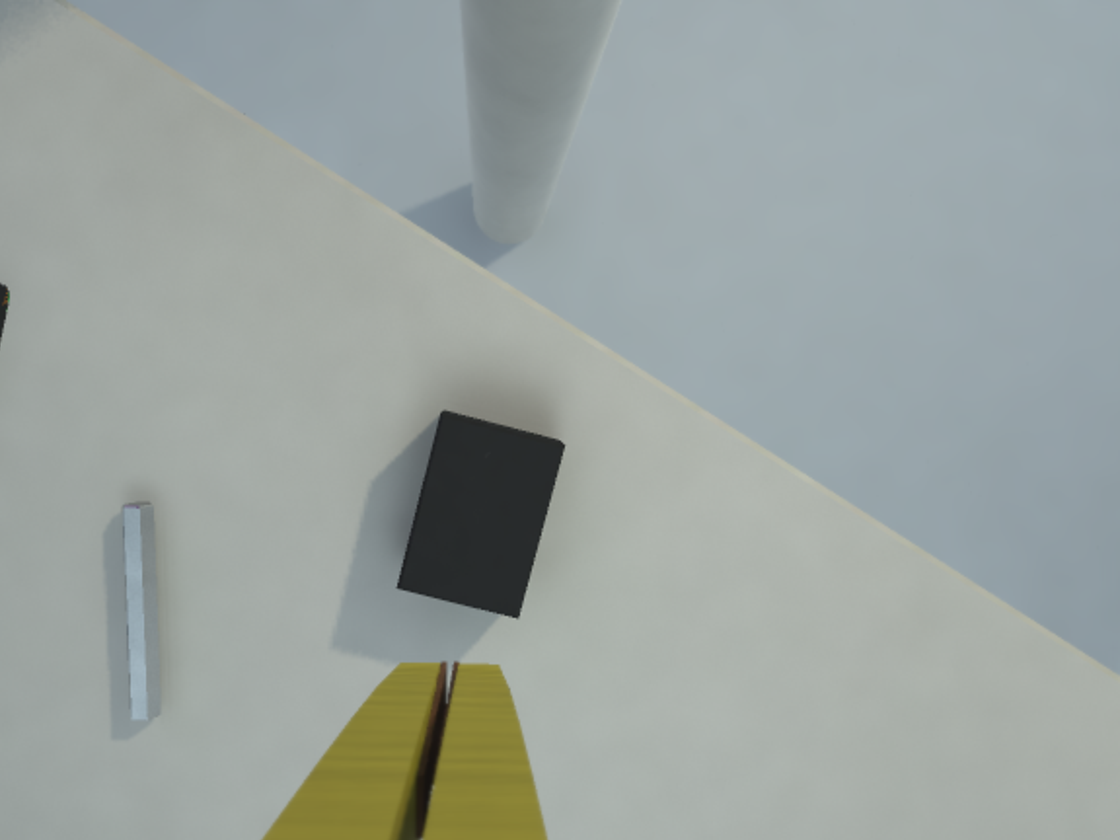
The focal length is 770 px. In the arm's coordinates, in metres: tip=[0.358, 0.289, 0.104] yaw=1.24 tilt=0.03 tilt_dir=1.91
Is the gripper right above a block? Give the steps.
Block: at (480, 513)
Where the gripper would land: (464, 566)
Gap right in the picture ~ 0.005 m
Gap up in the picture ~ 0.014 m
Picture right, in the arm's axes = (cos(yaw), sin(yaw)) = (cos(1.24), sin(1.24)) = (0.325, 0.946)
Picture up, in the arm's axes = (-sin(yaw), cos(yaw)) = (-0.946, 0.325)
Move = gap right * picture right + gap up * picture up = 0.005 * (0.325, 0.946) + 0.014 * (-0.946, 0.325) = (-0.012, 0.009) m
Goal = tip + move = (0.358, 0.289) + (-0.012, 0.009) = (0.346, 0.298) m
Length of the move = sqrt((-0.012)**2 + 0.009**2) = 0.015 m
Lined up (within 0.02 m)? 0.015 < 0.02, so yes
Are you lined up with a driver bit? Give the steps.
Driver bit: at (141, 610)
Where the gripper would land: (464, 566)
Gap right in the picture ~ -0.090 m
Gap up in the picture ~ -0.017 m
Picture right, in the arm's axes = (cos(yaw), sin(yaw)) = (cos(1.24), sin(1.24)) = (0.325, 0.946)
Picture up, in the arm's axes = (-sin(yaw), cos(yaw)) = (-0.946, 0.325)
Move = gap right * picture right + gap up * picture up = -0.090 * (0.325, 0.946) + (-0.017) * (-0.946, 0.325) = (-0.013, -0.091) m
Goal = tip + move = (0.358, 0.289) + (-0.013, -0.091) = (0.345, 0.198) m
Length of the move = sqrt((-0.013)**2 + (-0.091)**2) = 0.092 m
Lined up (within 0.02 m)? 0.092 >= 0.02, so no
